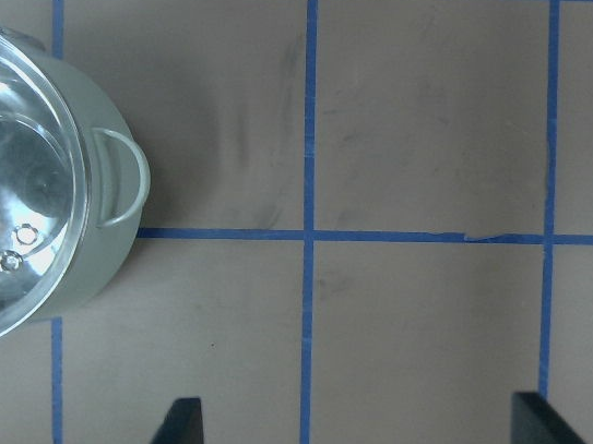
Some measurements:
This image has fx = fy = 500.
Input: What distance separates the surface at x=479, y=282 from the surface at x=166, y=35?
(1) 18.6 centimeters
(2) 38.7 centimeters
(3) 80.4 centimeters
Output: 2
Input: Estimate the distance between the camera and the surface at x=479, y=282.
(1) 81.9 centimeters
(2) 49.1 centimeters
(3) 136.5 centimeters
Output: 2
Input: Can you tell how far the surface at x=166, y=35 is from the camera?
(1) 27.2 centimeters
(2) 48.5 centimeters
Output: 2
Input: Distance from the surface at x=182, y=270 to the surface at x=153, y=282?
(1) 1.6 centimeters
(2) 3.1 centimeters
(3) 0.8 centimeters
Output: 2
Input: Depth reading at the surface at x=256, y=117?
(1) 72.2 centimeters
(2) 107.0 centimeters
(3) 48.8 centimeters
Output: 3
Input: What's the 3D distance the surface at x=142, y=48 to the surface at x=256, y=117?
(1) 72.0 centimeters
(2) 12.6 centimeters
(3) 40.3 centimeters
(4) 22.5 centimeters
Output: 2
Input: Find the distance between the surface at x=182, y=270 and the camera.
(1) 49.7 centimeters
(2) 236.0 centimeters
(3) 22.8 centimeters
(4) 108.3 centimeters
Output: 1
